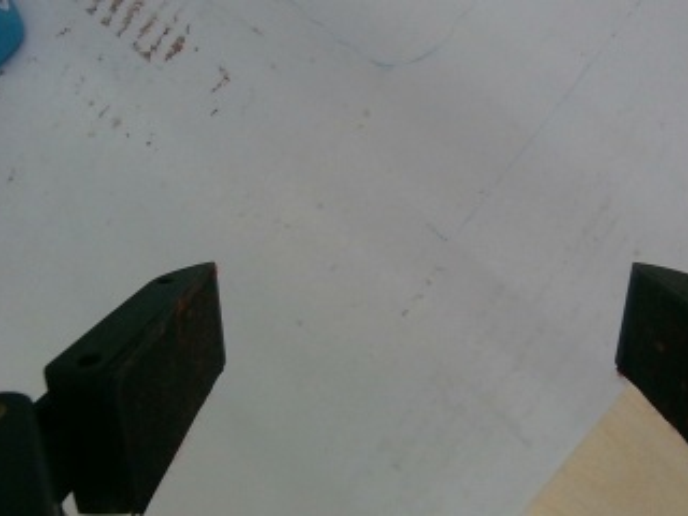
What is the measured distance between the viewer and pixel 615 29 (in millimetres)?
247

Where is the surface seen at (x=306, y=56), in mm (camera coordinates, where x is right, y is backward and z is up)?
(-21, -264, 113)

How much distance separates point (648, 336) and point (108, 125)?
0.927 ft

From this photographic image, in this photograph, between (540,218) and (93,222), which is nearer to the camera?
(540,218)

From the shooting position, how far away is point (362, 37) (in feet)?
0.857

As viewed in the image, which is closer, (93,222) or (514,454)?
(514,454)

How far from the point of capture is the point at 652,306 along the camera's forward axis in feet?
0.270

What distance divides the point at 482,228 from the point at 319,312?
9.9cm

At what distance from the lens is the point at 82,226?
0.271 meters

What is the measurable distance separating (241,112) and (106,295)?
0.415 feet

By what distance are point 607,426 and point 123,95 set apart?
32.1cm

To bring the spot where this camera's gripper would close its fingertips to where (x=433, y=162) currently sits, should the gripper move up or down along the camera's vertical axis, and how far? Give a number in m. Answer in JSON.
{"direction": "up", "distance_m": 0.059}

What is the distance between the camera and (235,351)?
258mm

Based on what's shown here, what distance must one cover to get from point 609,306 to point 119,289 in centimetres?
26.7

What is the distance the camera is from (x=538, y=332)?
24.2 cm

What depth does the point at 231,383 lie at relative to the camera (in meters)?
0.258

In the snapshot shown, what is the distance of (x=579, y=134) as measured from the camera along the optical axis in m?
0.246

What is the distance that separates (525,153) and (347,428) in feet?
0.580

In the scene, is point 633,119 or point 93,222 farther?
point 93,222

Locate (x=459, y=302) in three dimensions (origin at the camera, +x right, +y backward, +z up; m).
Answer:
(0.062, -0.247, -0.024)

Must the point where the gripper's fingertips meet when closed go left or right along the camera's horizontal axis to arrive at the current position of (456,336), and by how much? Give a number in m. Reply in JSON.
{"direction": "right", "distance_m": 0.044}

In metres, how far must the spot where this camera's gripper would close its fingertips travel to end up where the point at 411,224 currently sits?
0.145

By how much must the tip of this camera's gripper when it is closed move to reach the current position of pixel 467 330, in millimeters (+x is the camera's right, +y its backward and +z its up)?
(50, -135, -32)

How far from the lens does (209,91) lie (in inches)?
10.56

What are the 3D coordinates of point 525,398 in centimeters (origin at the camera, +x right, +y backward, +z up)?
(9.6, -24.1, -7.5)
